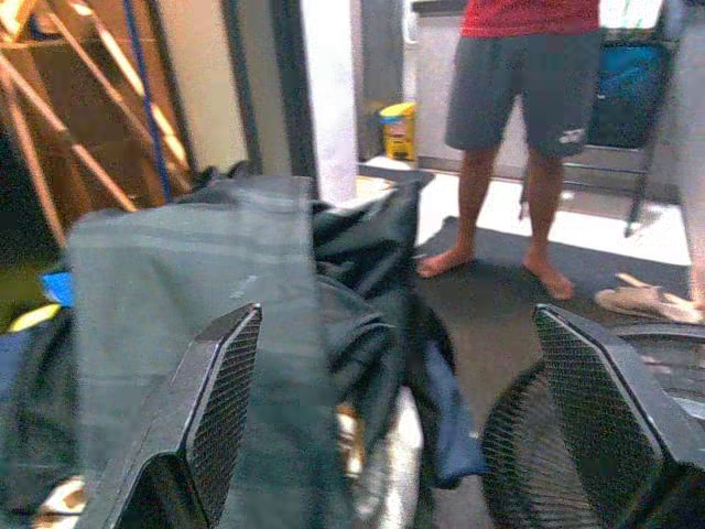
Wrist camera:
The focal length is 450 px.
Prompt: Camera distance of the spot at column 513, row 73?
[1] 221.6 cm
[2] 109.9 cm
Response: [2] 109.9 cm

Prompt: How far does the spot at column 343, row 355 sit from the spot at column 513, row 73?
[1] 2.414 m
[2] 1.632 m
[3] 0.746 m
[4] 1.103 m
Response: [4] 1.103 m

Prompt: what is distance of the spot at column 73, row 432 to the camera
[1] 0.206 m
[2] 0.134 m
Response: [1] 0.206 m

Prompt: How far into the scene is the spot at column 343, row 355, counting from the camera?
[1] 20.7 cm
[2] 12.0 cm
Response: [1] 20.7 cm

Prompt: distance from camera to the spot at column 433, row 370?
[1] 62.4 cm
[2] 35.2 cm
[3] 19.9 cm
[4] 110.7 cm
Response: [2] 35.2 cm

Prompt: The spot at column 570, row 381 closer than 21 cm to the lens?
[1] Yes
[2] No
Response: [1] Yes

